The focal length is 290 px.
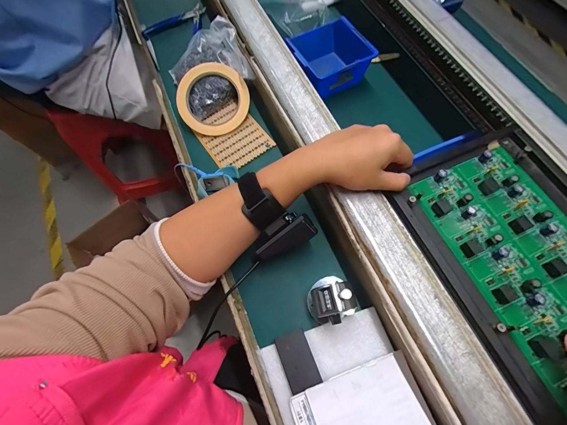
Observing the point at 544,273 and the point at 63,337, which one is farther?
the point at 544,273

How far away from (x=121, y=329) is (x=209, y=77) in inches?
14.40

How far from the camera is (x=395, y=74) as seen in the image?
26.96 inches

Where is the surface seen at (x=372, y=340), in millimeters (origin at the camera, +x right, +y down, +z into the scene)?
(94, 135, 308)

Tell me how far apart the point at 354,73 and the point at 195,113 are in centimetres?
28.5

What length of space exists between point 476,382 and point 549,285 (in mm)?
131

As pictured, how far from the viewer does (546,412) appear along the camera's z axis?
246 millimetres

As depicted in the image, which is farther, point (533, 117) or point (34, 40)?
point (34, 40)

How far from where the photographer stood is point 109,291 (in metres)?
0.247

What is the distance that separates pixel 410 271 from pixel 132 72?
30.49 inches

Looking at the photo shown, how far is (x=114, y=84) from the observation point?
70.2cm

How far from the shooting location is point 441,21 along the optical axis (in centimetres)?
43.6

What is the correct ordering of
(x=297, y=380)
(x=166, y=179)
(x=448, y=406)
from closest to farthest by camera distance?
1. (x=448, y=406)
2. (x=297, y=380)
3. (x=166, y=179)

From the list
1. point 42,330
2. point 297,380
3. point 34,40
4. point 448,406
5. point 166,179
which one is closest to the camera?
point 42,330

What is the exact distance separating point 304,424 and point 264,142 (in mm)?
346

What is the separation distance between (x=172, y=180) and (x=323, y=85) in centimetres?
81.7

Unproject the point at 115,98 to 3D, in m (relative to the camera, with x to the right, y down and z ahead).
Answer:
(-0.432, -0.294, 0.751)

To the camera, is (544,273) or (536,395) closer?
(536,395)

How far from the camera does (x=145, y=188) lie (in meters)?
1.123

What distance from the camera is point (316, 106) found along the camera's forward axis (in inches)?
14.61

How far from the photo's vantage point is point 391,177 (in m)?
0.302

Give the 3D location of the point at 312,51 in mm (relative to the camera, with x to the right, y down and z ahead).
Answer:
(56, -316, 572)

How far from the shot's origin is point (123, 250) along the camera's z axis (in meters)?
0.288
